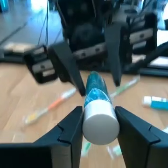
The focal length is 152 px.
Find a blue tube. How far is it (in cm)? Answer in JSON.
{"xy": [95, 107], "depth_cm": 8.9}
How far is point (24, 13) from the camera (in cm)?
422.2
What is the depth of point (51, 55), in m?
0.187
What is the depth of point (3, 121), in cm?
34.2
